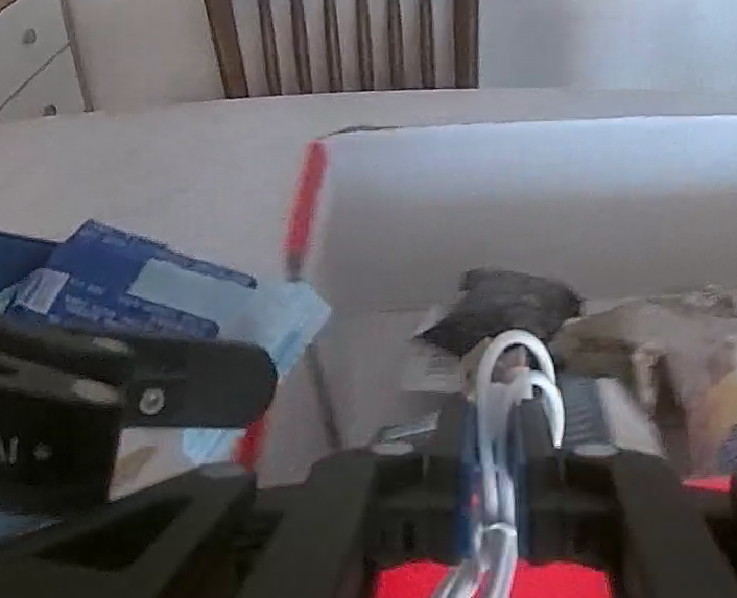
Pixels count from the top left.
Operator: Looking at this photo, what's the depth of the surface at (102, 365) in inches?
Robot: Looking through the camera, the surface at (102, 365) is about 4.7 in away.
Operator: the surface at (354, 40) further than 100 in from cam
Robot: no
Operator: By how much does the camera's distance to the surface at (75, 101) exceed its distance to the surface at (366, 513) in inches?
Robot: Behind the surface at (366, 513), at a greater camera distance, sits the surface at (75, 101), by 48.8 in.
